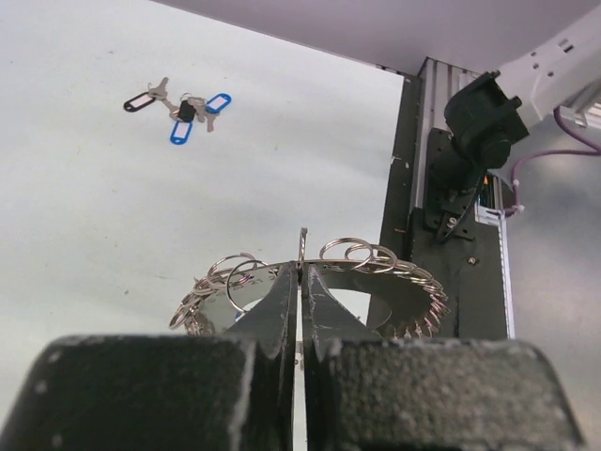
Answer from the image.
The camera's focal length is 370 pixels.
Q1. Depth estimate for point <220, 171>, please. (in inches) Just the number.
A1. 18.8

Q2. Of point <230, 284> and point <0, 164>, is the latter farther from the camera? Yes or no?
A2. yes

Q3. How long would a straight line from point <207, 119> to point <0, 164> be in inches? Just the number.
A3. 10.0

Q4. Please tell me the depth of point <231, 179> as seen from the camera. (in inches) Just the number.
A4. 18.6

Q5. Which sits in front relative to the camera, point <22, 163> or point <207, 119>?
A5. point <22, 163>

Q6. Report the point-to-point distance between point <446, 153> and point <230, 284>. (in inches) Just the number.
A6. 16.2

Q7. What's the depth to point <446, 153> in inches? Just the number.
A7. 19.2

